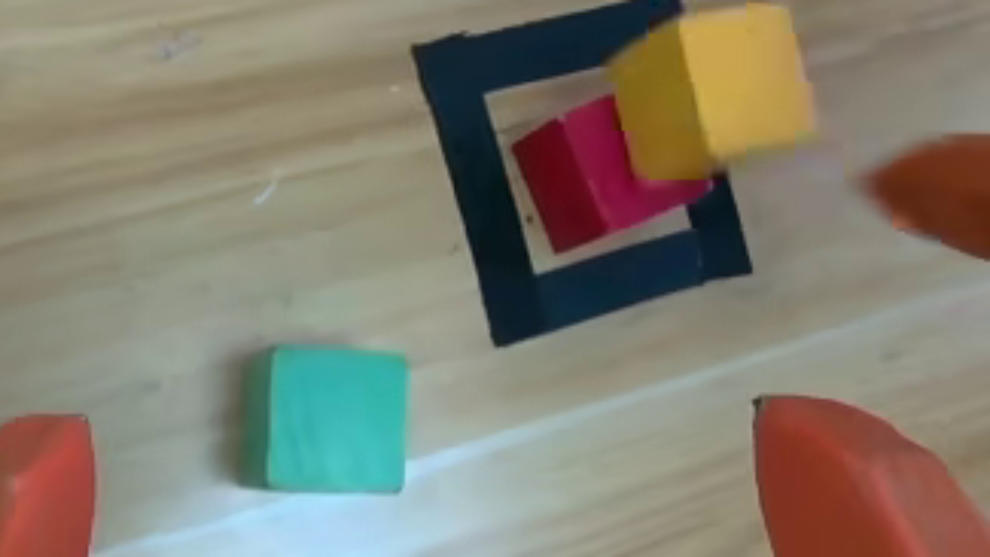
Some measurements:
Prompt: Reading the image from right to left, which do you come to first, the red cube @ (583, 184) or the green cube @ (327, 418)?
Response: The red cube

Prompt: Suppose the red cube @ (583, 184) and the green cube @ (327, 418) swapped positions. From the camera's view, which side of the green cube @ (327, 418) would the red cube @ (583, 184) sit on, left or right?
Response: Left

